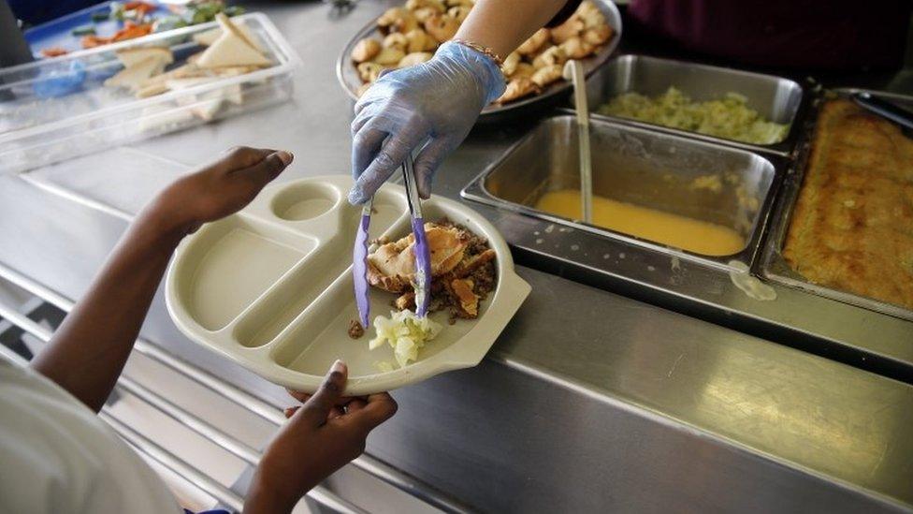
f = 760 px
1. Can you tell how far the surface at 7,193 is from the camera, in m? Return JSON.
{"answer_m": 0.937}
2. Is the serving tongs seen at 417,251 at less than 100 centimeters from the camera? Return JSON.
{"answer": true}
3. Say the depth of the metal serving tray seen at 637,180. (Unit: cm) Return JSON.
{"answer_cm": 95.6}
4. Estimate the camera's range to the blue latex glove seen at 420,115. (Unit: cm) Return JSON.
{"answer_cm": 64.4}
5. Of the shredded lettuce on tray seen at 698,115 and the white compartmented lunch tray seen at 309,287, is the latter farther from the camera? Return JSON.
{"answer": false}
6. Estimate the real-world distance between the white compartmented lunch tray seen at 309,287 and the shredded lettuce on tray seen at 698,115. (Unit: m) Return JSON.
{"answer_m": 0.583}
